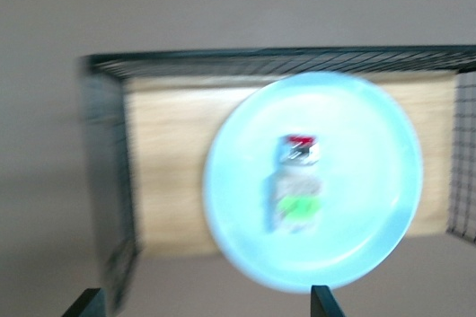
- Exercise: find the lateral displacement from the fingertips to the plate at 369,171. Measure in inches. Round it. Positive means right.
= 5
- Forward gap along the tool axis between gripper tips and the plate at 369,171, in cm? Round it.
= 16
